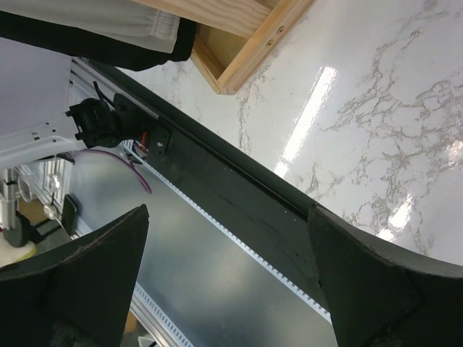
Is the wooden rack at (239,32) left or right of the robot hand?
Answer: Right.
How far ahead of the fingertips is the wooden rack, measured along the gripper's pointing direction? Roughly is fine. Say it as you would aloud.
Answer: Thirty centimetres.
